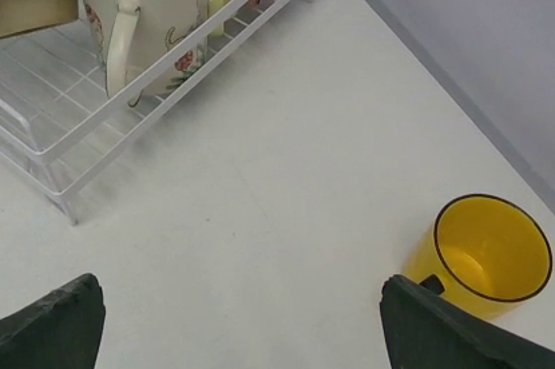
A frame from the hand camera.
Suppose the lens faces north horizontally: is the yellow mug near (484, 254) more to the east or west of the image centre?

east

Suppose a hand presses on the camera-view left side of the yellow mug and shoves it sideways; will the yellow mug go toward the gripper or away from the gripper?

away from the gripper

